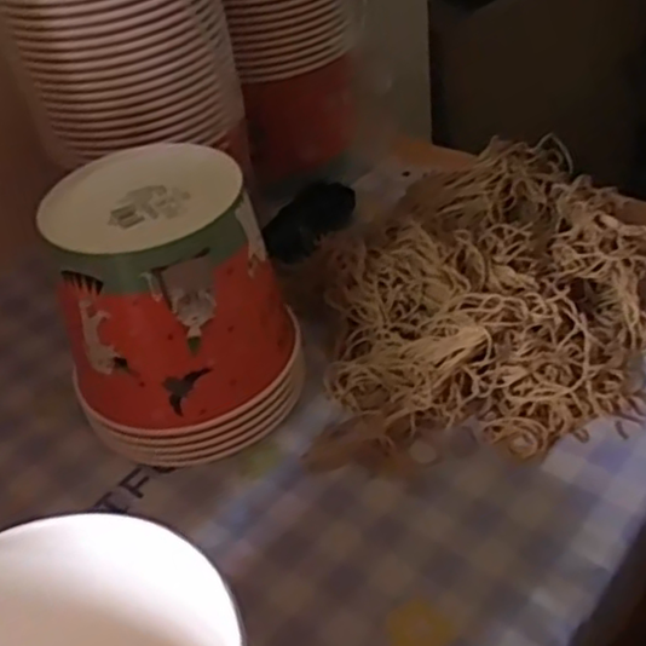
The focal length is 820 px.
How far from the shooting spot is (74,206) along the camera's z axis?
524 mm

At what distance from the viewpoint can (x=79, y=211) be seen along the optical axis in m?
0.522

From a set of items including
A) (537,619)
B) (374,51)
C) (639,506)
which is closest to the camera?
(537,619)

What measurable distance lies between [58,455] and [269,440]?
15.3cm

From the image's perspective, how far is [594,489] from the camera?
51.3 cm

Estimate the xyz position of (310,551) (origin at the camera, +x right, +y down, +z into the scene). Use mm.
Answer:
(-8, 137, 496)

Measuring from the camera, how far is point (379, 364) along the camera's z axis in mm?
592

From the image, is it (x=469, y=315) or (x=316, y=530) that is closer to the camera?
(x=316, y=530)

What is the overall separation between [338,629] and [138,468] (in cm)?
19.1

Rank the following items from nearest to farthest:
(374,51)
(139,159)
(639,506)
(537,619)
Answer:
(537,619) → (639,506) → (139,159) → (374,51)

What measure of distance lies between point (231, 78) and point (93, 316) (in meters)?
0.246

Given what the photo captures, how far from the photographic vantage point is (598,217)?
0.643m

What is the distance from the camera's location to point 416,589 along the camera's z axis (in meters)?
0.475

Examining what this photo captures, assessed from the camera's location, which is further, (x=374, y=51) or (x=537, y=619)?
(x=374, y=51)

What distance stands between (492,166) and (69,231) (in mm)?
349

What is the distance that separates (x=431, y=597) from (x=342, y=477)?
0.099 m

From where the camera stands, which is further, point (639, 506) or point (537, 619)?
point (639, 506)

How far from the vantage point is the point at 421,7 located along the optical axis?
112.1 centimetres

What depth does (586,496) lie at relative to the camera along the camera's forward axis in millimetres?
510

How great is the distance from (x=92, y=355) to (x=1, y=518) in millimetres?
131

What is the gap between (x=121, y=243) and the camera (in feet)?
1.630

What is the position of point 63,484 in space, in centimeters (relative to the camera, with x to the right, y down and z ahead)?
(-17.8, 11.1, 57.2)

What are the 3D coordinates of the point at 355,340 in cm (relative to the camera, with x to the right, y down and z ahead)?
(2.4, 1.3, 61.5)
